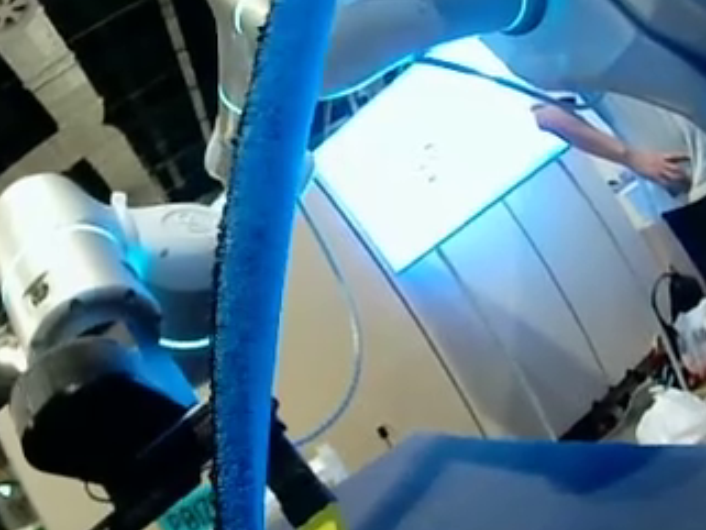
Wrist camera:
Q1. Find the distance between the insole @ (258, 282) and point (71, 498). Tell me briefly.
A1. Around 2.74 m, point to point.

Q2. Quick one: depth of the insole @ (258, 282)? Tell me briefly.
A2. Maybe 0.05 m.

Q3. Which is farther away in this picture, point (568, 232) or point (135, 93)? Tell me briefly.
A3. I think point (135, 93).

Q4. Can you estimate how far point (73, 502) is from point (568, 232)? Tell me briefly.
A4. They're about 3.13 m apart.

